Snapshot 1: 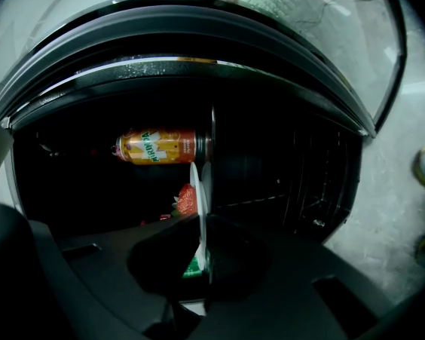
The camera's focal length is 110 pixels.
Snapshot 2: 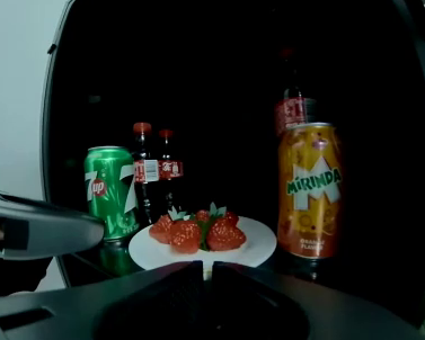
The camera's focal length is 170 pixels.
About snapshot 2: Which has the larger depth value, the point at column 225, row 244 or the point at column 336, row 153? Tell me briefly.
The more distant is the point at column 225, row 244.
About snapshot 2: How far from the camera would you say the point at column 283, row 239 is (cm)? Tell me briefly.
That's 13.5 cm.
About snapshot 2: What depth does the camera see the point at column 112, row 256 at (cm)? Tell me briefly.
Depth: 15.3 cm.
